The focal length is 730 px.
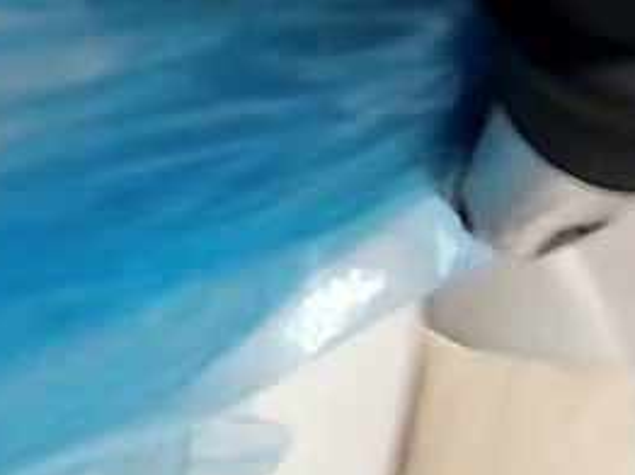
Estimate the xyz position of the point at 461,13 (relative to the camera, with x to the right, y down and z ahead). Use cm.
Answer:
(1.7, -2.7, 8.4)

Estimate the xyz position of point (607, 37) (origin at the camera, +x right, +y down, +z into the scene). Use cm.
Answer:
(2.3, -1.6, 5.5)

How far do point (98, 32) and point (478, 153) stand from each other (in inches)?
2.02

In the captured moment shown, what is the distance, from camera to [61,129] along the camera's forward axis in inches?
4.02

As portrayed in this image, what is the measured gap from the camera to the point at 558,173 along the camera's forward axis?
7.3cm

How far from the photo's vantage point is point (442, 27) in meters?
0.085

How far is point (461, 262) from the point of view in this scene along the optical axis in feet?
0.389

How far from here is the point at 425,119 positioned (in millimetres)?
92

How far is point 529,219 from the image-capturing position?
8.5 cm

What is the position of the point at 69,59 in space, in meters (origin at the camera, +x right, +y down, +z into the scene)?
(-0.032, -0.024, 0.098)

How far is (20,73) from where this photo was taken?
0.101m

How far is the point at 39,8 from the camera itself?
0.317ft

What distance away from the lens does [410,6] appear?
84 millimetres
